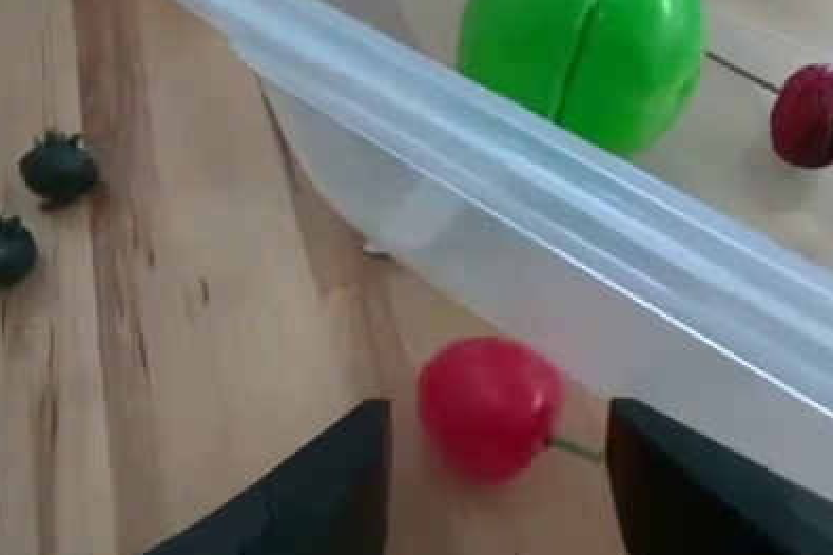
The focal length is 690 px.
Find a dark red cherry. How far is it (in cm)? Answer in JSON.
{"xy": [815, 115], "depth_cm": 15.8}
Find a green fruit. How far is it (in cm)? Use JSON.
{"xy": [583, 30], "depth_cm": 12.8}
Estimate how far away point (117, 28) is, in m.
0.19
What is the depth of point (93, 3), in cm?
19.7
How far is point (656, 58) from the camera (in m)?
0.13
